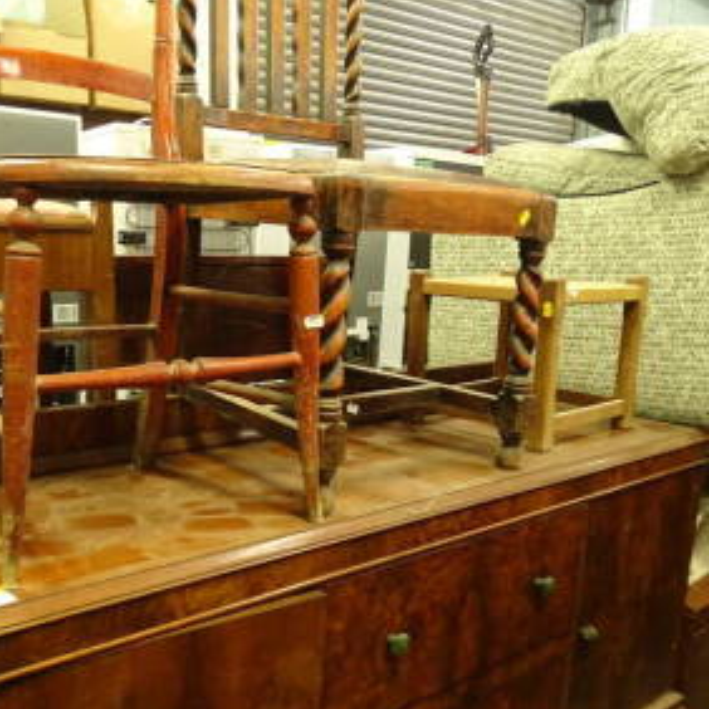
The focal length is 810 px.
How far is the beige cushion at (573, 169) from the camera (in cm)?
172.0
